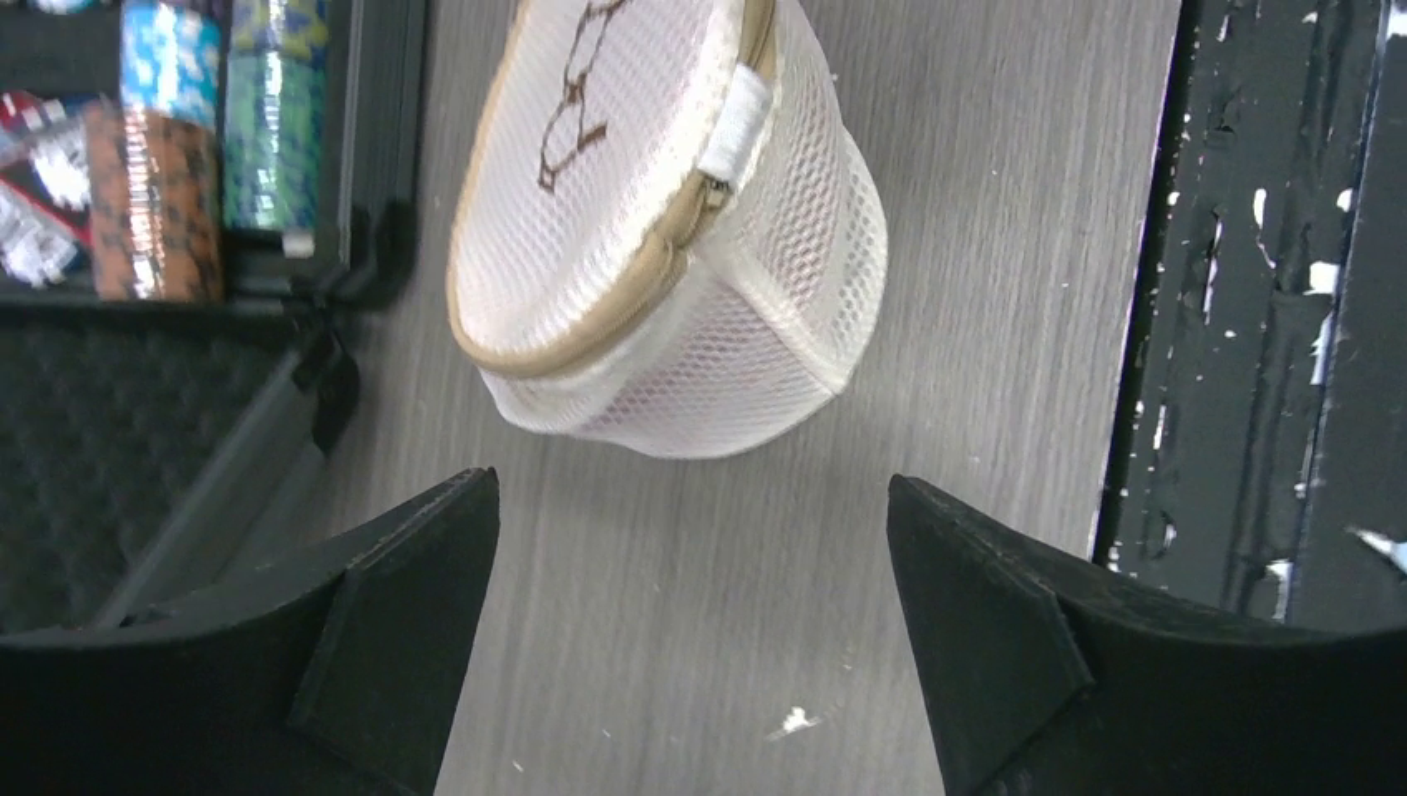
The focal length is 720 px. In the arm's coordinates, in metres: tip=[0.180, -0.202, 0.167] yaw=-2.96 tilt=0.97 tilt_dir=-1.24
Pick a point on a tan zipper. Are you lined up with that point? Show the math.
Tan zipper: pixel (637, 294)
Going straight down, the gripper lands at: (779, 473)
Error right in the image ≈ -0.012 m
Error up in the image ≈ 0.042 m
Image right, in the arm's axes = (cos(yaw), sin(yaw)) = (cos(-2.96), sin(-2.96)) = (-0.984, -0.181)
Image up, in the arm's axes = (-sin(yaw), cos(yaw)) = (0.181, -0.984)
Move = error right × image right + error up × image up = -0.012 × (-0.984, -0.181) + 0.042 × (0.181, -0.984) = (0.019, -0.039) m
Goal = tip + move = (0.180, -0.202) + (0.019, -0.039) = (0.199, -0.241) m
Distance to move = √(0.019² + (-0.039)²) = 0.043 m
Lined up (within 0.02 m)? 0.043 ≥ 0.02, so no
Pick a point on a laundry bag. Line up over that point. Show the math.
Laundry bag: pixel (671, 241)
Going straight down, the gripper lands at: (779, 473)
Error right in the image ≈ -0.004 m
Error up in the image ≈ 0.052 m
Image right, in the arm's axes = (cos(yaw), sin(yaw)) = (cos(-2.96), sin(-2.96)) = (-0.984, -0.181)
Image up, in the arm's axes = (-sin(yaw), cos(yaw)) = (0.181, -0.984)
Move = error right × image right + error up × image up = -0.004 × (-0.984, -0.181) + 0.052 × (0.181, -0.984) = (0.013, -0.050) m
Goal = tip + move = (0.180, -0.202) + (0.013, -0.050) = (0.193, -0.252) m
Distance to move = √(0.013² + (-0.050)²) = 0.052 m
Lined up to begin with (within 0.02 m)? 0.052 ≥ 0.02, so no
